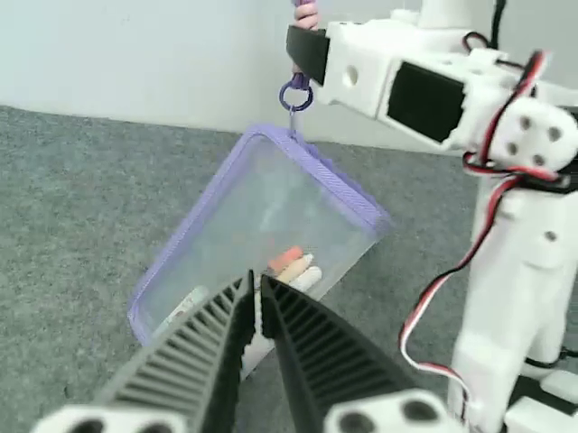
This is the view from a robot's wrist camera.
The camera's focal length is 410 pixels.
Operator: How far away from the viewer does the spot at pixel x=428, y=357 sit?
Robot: Around 434 millimetres
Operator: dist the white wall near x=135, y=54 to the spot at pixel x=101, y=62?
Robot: Around 38 millimetres
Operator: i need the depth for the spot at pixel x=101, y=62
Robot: Around 447 millimetres
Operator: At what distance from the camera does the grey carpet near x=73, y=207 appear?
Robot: Around 405 millimetres
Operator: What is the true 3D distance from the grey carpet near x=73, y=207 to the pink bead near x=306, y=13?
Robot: Around 295 millimetres
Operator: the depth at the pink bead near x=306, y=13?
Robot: Around 250 millimetres
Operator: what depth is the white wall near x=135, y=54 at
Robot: Around 450 millimetres
